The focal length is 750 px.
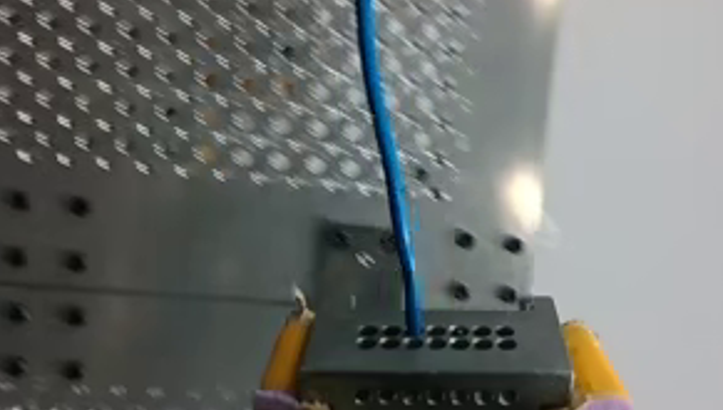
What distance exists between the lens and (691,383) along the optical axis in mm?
455

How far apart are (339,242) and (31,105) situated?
0.581ft

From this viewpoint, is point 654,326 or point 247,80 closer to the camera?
point 247,80

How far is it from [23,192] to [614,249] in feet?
1.104

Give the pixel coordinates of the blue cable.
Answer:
(381, 125)

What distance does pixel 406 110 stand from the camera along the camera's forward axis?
0.427m

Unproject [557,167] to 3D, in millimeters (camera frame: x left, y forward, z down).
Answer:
(-117, 438, -22)

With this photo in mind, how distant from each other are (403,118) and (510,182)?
73mm

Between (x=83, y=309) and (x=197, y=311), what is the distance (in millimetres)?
60

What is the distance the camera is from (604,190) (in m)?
0.441

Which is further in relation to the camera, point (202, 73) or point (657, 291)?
point (657, 291)

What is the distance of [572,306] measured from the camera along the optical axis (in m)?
0.447

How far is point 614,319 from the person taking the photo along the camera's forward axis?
44.8cm

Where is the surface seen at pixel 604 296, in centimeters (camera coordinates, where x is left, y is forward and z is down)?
(-14.9, 44.7, 5.6)

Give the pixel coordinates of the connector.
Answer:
(433, 336)

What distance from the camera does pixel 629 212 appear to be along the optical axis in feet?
1.454

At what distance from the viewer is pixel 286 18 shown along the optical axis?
41.8 cm

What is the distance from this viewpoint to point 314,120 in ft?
1.391
